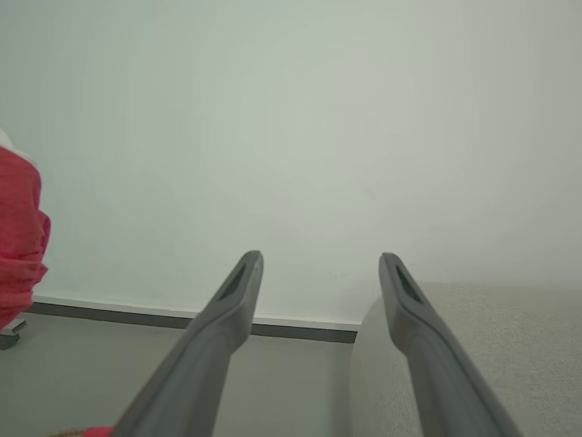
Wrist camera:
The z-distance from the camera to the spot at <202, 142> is six hundred ninety-three millimetres.
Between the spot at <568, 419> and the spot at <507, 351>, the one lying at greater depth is the spot at <507, 351>.
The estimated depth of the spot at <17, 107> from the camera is seven hundred twenty-eight millimetres.
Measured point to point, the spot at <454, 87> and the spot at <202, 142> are five hundred forty-five millimetres apart.
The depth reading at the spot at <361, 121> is six hundred twenty-nine millimetres.
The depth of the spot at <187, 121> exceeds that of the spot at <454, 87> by one hundred three millimetres.
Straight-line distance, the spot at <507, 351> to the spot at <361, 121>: four hundred ninety-seven millimetres.
